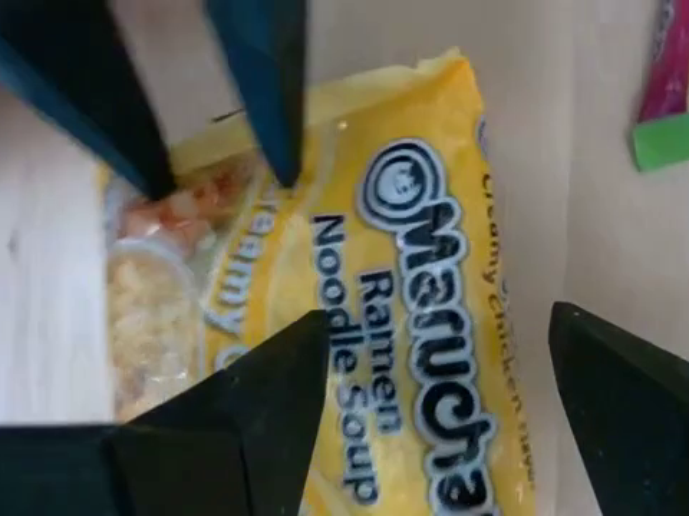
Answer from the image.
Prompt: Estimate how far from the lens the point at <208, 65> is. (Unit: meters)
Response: 0.155 m

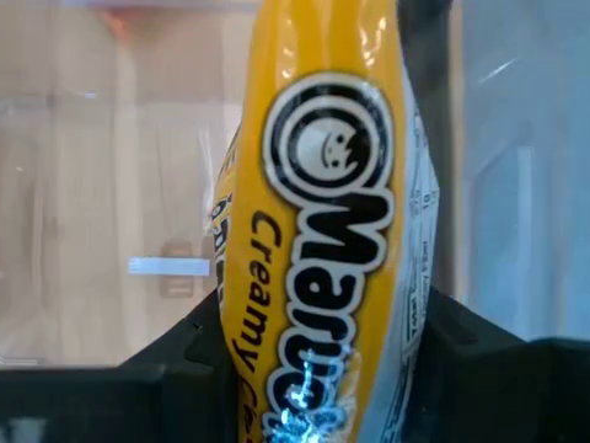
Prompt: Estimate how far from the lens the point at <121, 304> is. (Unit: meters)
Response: 0.201 m

